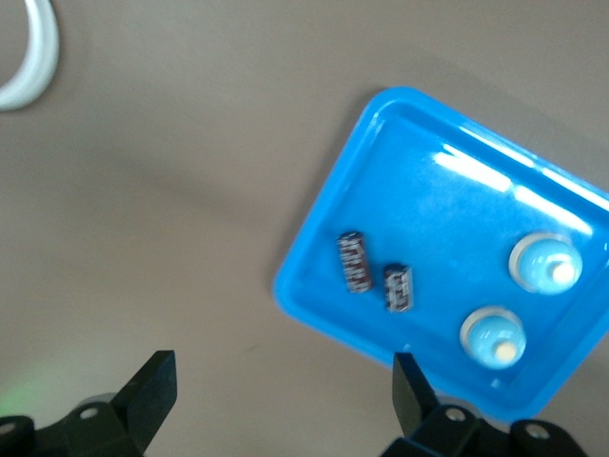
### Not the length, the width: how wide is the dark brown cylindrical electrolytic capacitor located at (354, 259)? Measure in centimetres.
Approx. 2.5 centimetres.

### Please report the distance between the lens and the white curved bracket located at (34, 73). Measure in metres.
Approx. 0.377 metres.

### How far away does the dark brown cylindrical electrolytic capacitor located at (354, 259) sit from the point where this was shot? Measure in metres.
Approx. 0.381 metres.

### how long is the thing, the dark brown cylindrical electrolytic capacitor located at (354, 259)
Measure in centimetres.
Approx. 6.3 centimetres.

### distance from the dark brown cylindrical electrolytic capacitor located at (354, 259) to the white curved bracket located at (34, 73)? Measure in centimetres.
Approx. 38.1 centimetres.

